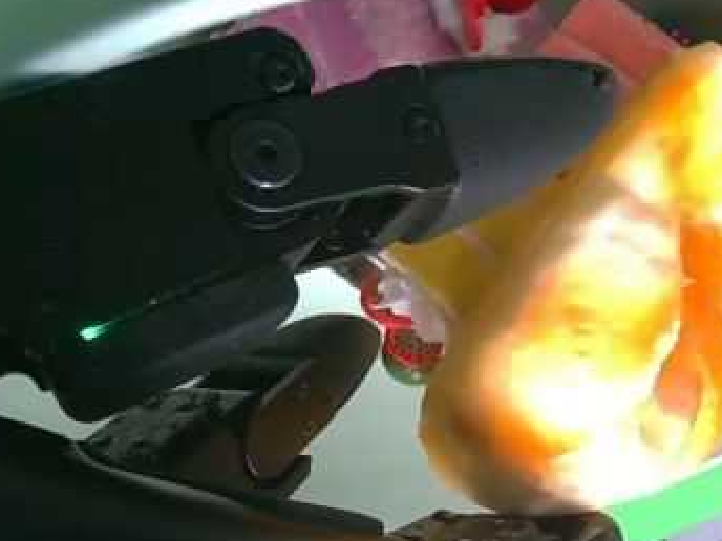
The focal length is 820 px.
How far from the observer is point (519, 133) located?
9.1cm

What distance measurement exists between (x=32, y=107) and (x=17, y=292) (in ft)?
0.053

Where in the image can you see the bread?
(634, 315)

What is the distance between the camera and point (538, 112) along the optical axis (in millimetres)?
93

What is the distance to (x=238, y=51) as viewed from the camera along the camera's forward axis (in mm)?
82

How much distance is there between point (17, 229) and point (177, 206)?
0.51 inches

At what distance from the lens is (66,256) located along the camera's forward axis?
0.234ft

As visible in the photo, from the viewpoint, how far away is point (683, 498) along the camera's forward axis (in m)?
0.528

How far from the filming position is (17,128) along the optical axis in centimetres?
7.3

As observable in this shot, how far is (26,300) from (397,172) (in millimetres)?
36

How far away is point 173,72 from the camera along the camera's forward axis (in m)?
0.079

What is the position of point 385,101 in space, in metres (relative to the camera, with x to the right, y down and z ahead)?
(0.003, -0.017, 0.084)

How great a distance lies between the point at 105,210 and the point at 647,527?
59.8 centimetres

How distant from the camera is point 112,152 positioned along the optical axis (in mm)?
75

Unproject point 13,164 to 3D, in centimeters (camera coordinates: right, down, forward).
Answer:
(-2.8, -0.9, 7.2)
